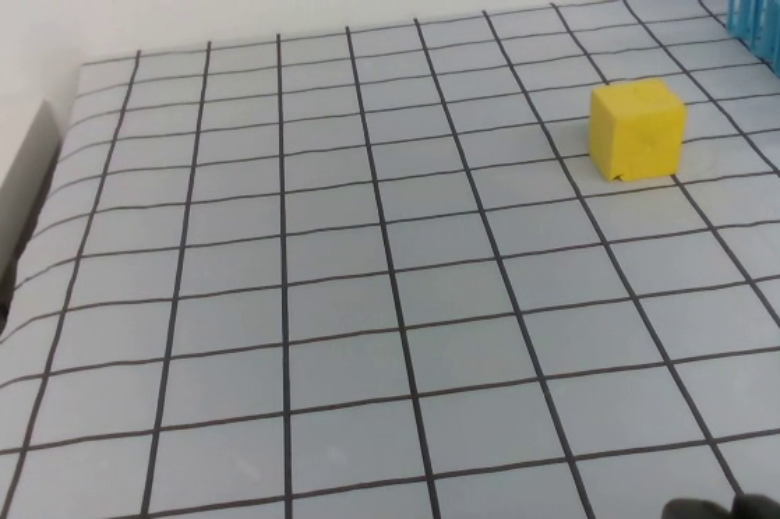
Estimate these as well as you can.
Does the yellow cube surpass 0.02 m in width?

yep

